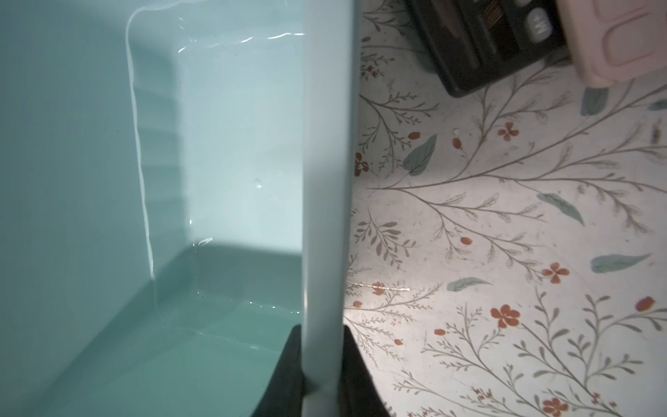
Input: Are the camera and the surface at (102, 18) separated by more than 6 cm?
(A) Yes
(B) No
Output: A
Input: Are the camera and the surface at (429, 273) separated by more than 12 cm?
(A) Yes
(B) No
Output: A
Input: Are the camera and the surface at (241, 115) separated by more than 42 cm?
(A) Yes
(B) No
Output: B
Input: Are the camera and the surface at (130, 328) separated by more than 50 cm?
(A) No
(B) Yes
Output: A
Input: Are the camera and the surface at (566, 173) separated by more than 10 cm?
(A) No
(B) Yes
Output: B
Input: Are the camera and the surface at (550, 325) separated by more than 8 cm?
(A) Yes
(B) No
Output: A
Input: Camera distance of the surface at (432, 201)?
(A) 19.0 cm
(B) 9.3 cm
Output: A
